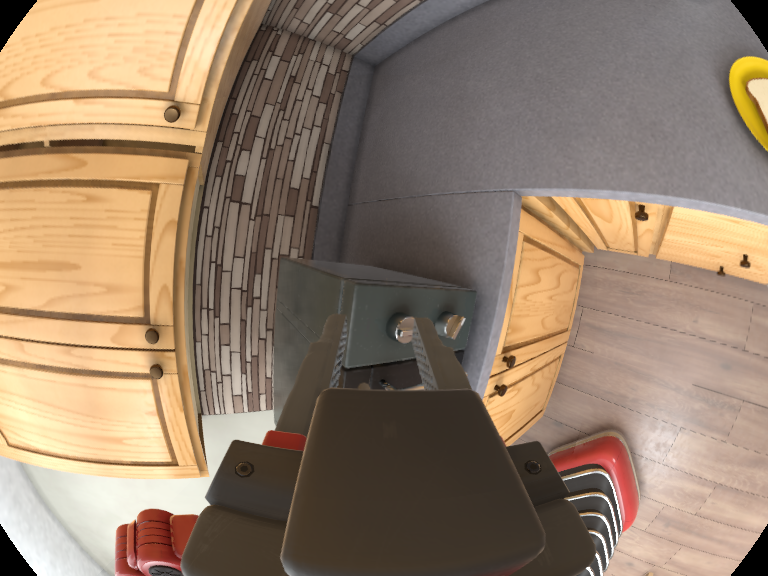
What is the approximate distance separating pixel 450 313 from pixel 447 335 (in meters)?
0.035

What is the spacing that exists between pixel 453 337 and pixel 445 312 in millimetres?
42

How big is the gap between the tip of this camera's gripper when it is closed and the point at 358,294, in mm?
160

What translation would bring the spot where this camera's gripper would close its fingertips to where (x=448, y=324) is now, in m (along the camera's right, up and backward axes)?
(0.100, -0.030, -0.234)

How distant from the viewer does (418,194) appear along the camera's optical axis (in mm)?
627

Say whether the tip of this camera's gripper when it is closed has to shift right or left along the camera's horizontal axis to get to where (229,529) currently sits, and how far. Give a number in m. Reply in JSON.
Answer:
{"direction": "left", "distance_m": 0.026}

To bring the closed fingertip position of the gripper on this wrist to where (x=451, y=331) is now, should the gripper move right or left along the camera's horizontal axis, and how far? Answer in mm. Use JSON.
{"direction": "right", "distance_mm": 106}

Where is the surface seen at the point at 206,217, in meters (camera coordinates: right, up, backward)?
(-0.517, 0.205, -0.656)

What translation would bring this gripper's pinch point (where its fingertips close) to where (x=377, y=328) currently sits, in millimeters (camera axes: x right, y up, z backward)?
(-6, -28, -183)

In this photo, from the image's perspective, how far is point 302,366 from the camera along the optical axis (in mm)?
106

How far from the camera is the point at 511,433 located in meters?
0.774

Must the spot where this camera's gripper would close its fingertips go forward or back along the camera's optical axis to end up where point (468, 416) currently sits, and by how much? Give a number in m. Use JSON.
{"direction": "back", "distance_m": 0.126}

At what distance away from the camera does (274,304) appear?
83.8 cm

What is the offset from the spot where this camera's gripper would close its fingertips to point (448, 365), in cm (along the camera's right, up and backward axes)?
(3.1, -0.9, 5.4)

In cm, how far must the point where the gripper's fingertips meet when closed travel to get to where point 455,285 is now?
36.3

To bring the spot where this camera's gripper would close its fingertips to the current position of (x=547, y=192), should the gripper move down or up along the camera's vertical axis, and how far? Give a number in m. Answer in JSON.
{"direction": "up", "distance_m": 0.187}

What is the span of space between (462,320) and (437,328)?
41 mm

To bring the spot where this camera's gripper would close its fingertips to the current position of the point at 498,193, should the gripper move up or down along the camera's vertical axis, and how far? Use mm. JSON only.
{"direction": "up", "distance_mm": 200}

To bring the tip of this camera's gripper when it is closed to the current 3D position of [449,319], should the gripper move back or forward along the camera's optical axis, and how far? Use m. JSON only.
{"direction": "forward", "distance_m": 0.234}

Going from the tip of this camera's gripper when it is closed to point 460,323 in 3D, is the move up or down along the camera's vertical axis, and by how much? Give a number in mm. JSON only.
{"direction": "down", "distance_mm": 29}
